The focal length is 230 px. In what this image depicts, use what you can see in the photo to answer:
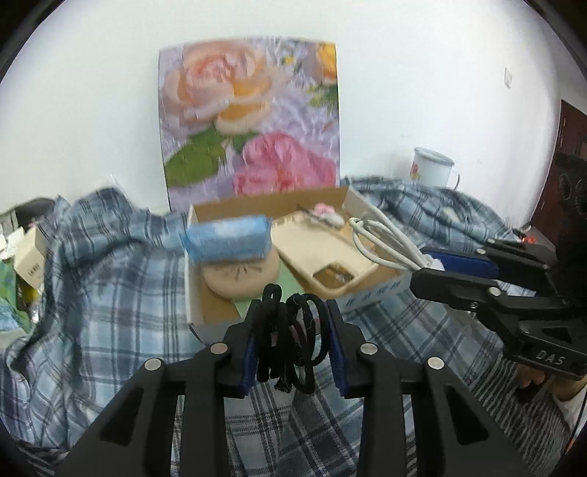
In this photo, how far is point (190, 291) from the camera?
17.7cm

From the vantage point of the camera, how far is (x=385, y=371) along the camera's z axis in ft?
0.201

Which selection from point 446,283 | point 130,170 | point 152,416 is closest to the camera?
point 152,416

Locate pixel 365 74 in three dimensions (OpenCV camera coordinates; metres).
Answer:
(0.150, -0.356, 0.349)

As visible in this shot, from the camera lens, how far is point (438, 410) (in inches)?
1.63

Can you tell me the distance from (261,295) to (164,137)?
0.281m

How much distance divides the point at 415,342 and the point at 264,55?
1.441 ft

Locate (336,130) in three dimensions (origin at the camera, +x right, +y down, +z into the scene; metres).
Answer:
(0.075, -0.201, 0.350)

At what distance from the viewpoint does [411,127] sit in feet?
1.501

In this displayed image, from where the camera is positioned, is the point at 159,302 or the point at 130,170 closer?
the point at 159,302

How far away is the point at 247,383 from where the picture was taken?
67mm

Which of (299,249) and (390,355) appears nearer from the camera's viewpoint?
(390,355)

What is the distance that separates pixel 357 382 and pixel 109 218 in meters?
0.366

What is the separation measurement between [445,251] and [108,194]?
42.9 cm

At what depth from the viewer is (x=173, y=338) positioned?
0.180m

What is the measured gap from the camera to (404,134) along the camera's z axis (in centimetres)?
46.5

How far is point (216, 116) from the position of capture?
0.289 meters
